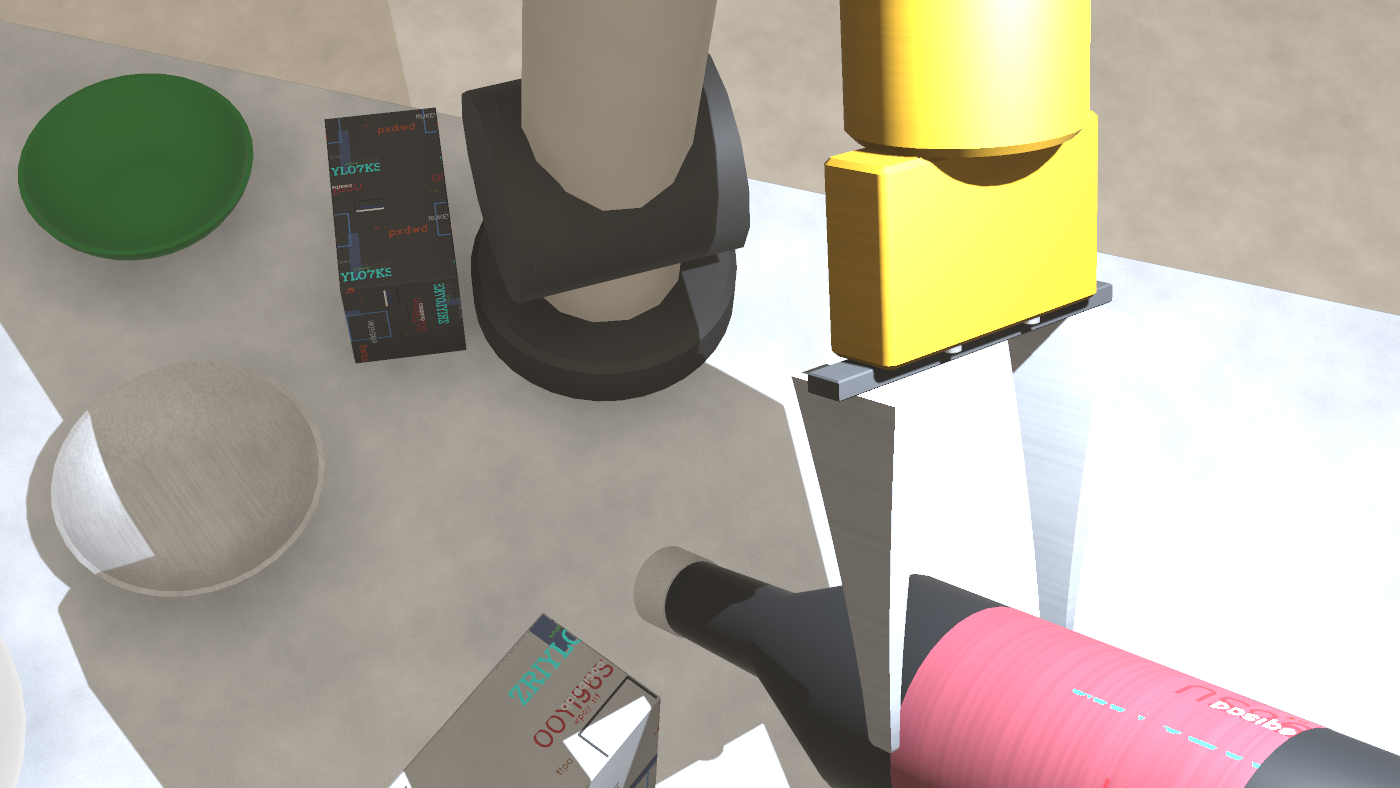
**From the camera, how far is the bowl at x=136, y=166?
1: 45.5 cm 2: 168.7 cm 3: 70.5 cm 4: 109.0 cm**
4

**Is the bottle at x=993, y=695 nearer the camera than the box at x=394, y=235, or is it the reverse?
1: the bottle 2: the box**
1

**the depth at point x=83, y=631?
1: 94.4 cm 2: 351.1 cm 3: 226.6 cm 4: 146.2 cm**
1

**Checking: how far is point x=1388, y=375 from the bottle at x=993, y=695?
1: 59.0 cm 2: 94.3 cm**
1

**i need the depth for point x=1115, y=289
1: 107.7 cm 2: 49.0 cm**
1

**Guess how far point x=1388, y=375 is from the lens.
1: 105.4 cm 2: 52.0 cm**
1

**From where this photo was taken, how far away is point x=897, y=680?
1: 55.8 cm 2: 27.5 cm**
1

**From where this photo was taken, how far away is point x=402, y=627?
1: 95.2 cm 2: 135.1 cm**
1

